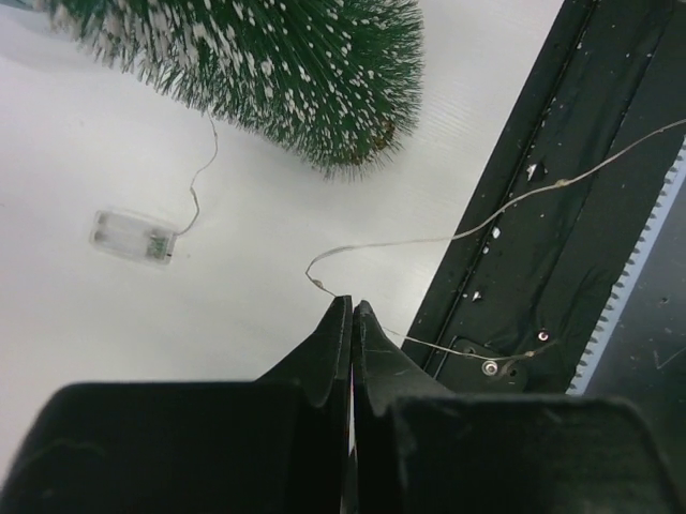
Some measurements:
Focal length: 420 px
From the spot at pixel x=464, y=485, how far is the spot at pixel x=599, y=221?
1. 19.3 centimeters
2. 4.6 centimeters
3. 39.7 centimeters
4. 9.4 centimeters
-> 3. 39.7 centimeters
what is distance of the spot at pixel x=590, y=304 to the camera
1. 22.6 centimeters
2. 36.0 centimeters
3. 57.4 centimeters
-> 2. 36.0 centimeters
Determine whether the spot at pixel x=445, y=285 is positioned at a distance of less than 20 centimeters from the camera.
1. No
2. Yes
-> 1. No
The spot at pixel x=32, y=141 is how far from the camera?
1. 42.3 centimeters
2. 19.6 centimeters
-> 1. 42.3 centimeters
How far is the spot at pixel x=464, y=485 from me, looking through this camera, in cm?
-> 2.9 centimeters
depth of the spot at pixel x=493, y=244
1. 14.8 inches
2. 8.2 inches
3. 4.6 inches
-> 1. 14.8 inches
